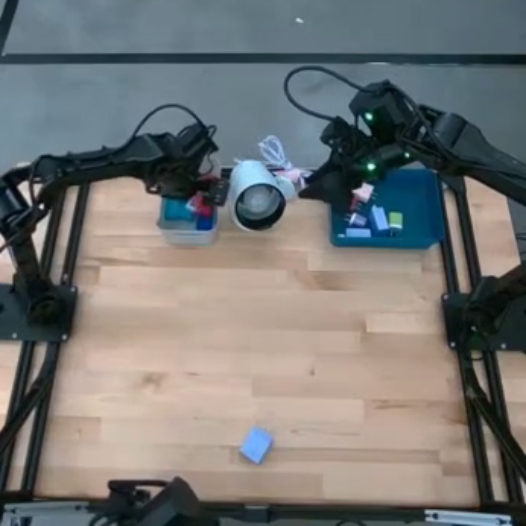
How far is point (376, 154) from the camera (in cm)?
73.7
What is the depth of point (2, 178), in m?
0.73
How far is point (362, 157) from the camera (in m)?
0.75
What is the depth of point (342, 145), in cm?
72.7
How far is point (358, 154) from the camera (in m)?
0.74
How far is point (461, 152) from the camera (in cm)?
65.3
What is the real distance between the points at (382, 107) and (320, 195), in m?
0.18
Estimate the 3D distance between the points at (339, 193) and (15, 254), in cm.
53.0
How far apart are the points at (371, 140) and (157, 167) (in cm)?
36.0
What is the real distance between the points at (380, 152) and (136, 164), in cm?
39.8
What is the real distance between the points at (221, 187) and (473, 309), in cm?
54.7
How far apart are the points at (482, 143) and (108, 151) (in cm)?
56.6
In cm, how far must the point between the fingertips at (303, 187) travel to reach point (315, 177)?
3.0
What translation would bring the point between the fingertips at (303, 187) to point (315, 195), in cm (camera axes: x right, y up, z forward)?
1.6, -1.8, -4.2
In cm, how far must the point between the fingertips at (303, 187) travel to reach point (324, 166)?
5.1
